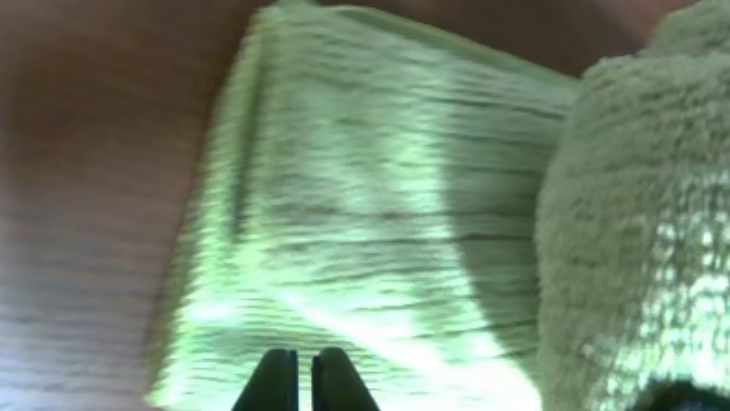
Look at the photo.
Input: Find the real distance, not the image one, between the spot at pixel (x=426, y=96) and the spot at pixel (x=53, y=19).
Output: 94mm.
Input: Is the distance from the camera to the spot at pixel (x=81, y=42) greater than the distance to the spot at pixel (x=274, y=147)?
Output: No.
Input: From where this photo was taken, how far away is the spot at pixel (x=141, y=89)?
Output: 131mm.
Input: Of the two, the spot at pixel (x=426, y=96) and the spot at pixel (x=53, y=19), which is closest to the camera?
Output: The spot at pixel (x=53, y=19).
Input: Camera distance of the spot at pixel (x=361, y=130)?
Output: 157mm.
Input: What is the Euclidean distance between the spot at pixel (x=81, y=42) and the spot at pixel (x=361, y=130)?
Output: 70mm.
Input: How far into the scene is the spot at pixel (x=370, y=154), counting from the camera?
Output: 158mm.
